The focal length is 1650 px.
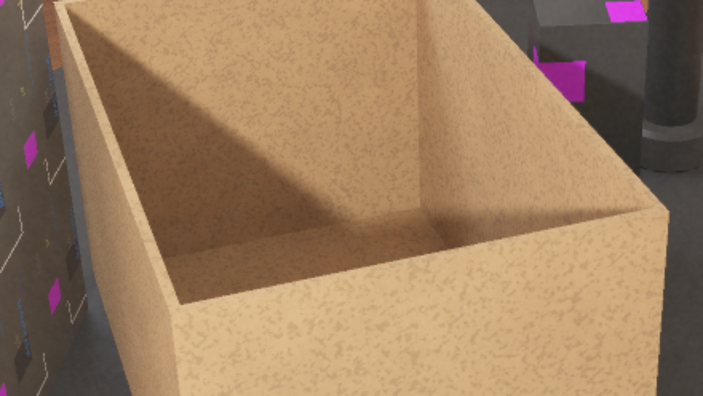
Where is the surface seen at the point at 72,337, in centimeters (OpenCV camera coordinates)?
(-19.4, 9.7, 113.9)

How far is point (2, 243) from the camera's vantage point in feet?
3.254

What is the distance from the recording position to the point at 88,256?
4.043ft

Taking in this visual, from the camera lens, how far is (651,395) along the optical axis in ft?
2.988

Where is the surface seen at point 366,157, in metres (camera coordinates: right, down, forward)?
(0.011, -0.030, 1.230)

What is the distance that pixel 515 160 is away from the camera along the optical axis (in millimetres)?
1039

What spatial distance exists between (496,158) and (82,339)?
315 mm

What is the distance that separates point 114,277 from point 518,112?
0.276 metres

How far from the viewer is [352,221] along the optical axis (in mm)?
1254

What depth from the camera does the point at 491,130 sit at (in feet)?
3.517

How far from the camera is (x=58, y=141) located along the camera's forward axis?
109.0cm

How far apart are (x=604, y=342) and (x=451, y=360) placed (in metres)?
0.086

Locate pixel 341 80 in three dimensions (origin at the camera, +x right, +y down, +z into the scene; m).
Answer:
(-0.008, -0.085, 1.190)

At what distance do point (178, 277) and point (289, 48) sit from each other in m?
0.187

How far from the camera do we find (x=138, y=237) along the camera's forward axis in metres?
0.863

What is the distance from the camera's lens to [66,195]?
111.2 centimetres
